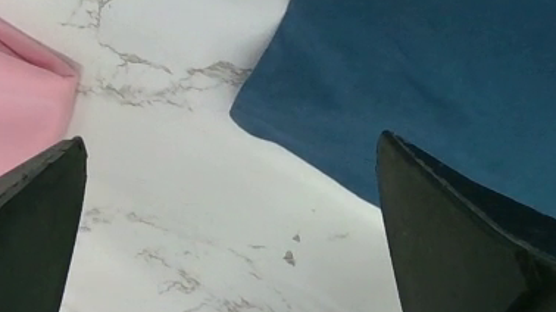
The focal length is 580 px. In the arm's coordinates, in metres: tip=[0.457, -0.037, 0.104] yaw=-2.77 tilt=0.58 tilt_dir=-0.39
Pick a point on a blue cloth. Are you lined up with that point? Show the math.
Blue cloth: at (493, 9)
Spot straight below the gripper: (328, 29)
Error right in the image ≈ 0.056 m
Error up in the image ≈ 0.016 m
Image right, in the arm's axes = (cos(yaw), sin(yaw)) = (cos(-2.77), sin(-2.77)) = (-0.932, -0.363)
Image up, in the arm's axes = (-sin(yaw), cos(yaw)) = (0.363, -0.932)
Move = error right × image right + error up × image up = 0.056 × (-0.932, -0.363) + 0.016 × (0.363, -0.932) = (-0.046, -0.035) m
Target = tip + move = (0.457, -0.037) + (-0.046, -0.035) = (0.411, -0.072) m
Length of the move = √((-0.046)² + (-0.035)²) = 0.058 m
Lined up (within 0.02 m)? 0.058 ≥ 0.02, so no
